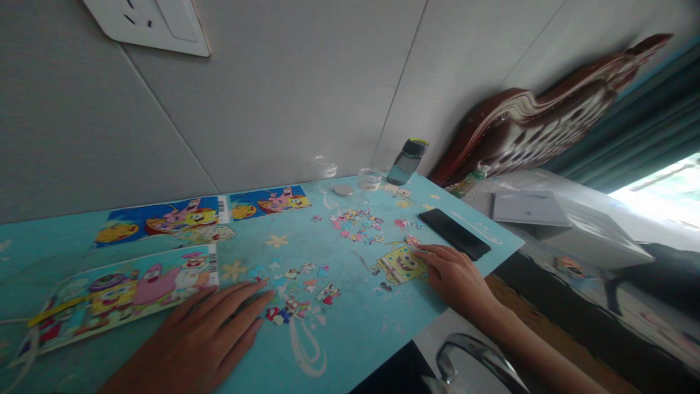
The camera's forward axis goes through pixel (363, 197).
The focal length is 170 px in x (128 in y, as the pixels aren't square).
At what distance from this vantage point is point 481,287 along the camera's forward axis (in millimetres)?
234

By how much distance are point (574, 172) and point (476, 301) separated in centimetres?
206.7

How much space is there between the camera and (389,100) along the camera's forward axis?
0.373 m

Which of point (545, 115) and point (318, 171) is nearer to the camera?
point (318, 171)

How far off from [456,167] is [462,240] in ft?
1.590

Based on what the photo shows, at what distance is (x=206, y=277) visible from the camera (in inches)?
9.22

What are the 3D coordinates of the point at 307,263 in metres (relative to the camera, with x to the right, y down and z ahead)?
(-0.092, 0.143, 0.279)

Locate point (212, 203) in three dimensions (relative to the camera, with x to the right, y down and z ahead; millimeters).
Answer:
(-298, 15, 335)

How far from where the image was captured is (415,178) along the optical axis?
587mm

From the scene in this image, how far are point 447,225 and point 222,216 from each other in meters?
0.486

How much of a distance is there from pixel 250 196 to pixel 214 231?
11.7 centimetres

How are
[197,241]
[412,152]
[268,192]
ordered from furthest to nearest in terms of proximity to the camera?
[412,152] > [268,192] > [197,241]

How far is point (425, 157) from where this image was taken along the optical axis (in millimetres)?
649

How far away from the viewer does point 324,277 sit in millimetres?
268

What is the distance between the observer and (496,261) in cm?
35.2

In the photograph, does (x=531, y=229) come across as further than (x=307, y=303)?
Yes

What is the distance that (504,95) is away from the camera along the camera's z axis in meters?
0.486

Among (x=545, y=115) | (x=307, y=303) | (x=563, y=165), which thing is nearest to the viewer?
(x=307, y=303)

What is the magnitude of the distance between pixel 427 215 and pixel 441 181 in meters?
0.441

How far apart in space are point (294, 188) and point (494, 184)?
112.0 cm

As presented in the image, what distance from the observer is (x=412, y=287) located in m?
0.281

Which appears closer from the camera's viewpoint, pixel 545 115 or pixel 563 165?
pixel 545 115

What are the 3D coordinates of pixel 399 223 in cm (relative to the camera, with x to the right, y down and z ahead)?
(8.5, 7.9, 39.6)
